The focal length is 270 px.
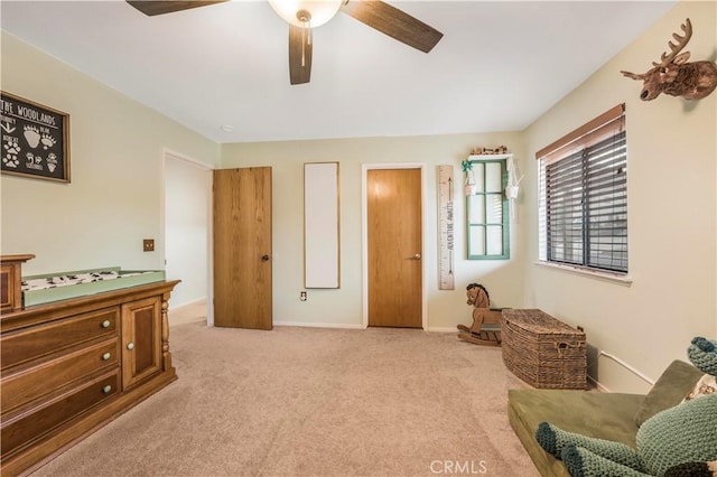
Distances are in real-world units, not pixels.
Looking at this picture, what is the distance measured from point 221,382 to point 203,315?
225 cm

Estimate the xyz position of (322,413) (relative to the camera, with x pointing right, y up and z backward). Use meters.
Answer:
(-0.24, -1.14, -1.76)

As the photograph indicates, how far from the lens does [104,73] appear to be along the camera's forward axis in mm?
2037

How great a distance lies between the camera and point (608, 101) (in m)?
1.91

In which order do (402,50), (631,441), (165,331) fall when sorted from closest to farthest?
(631,441), (402,50), (165,331)

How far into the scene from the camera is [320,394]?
198 centimetres

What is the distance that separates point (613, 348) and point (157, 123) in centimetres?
430

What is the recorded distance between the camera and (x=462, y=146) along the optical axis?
3246mm

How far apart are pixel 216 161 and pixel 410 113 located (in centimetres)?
257

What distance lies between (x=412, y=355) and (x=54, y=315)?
256 cm

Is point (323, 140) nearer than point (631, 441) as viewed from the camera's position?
No

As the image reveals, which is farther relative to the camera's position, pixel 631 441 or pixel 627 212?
pixel 627 212

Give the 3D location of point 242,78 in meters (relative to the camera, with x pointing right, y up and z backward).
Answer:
(-0.90, 1.24, -2.10)

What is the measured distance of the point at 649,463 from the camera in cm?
97

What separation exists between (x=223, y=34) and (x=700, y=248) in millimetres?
2837

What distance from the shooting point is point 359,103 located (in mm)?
2512

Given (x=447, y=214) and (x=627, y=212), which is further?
(x=447, y=214)

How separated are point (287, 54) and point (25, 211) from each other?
1.95 m

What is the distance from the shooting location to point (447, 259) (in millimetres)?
3273

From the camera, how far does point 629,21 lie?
1.55m

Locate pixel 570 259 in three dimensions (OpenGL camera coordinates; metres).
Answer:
(1.92, -0.19, -2.44)

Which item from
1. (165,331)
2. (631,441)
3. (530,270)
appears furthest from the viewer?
(530,270)

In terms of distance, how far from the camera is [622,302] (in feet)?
5.92
